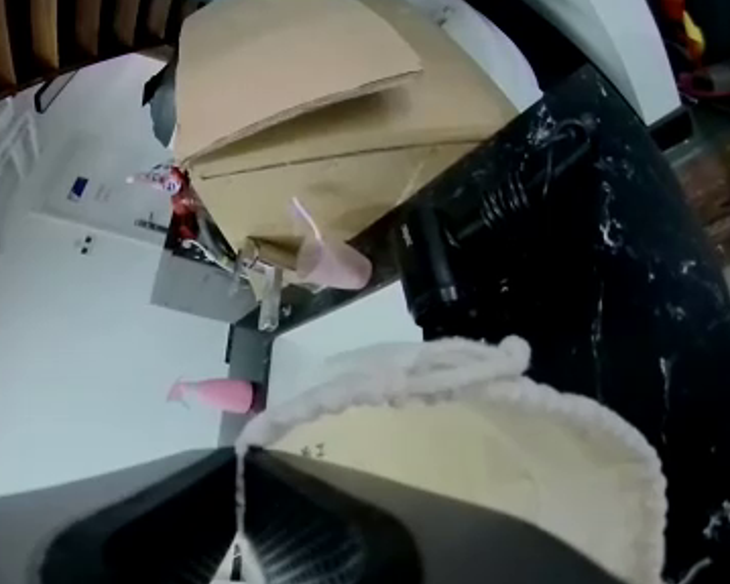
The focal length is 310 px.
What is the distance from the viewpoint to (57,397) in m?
1.37

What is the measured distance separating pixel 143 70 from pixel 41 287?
247.1 centimetres

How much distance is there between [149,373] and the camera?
1914 millimetres

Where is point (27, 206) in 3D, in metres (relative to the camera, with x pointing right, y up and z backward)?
(-2.750, 0.810, -1.510)

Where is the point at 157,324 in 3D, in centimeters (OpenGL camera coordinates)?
(-164.0, -26.7, -207.5)

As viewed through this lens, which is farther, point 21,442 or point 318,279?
point 21,442

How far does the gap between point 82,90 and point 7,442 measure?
336.2 cm

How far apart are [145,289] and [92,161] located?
1.49m

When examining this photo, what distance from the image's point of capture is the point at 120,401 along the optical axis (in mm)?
1695

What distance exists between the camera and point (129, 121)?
2314mm

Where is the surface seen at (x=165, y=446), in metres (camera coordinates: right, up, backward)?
(-1.422, -1.214, -1.828)

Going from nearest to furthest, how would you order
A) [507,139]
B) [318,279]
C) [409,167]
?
[507,139] < [409,167] < [318,279]

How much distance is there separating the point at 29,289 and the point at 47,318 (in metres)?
0.30

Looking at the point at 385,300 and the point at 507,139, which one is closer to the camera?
the point at 507,139

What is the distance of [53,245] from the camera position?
1625 mm

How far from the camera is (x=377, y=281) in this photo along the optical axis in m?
0.48

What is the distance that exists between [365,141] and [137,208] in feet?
9.35

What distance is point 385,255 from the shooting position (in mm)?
476

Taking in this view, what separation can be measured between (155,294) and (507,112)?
1189 mm

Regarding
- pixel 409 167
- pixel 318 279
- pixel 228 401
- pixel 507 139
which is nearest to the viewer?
pixel 507 139

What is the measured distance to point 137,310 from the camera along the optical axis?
1991 millimetres

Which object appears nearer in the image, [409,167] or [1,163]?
[409,167]

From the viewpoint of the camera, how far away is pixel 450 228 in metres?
0.33
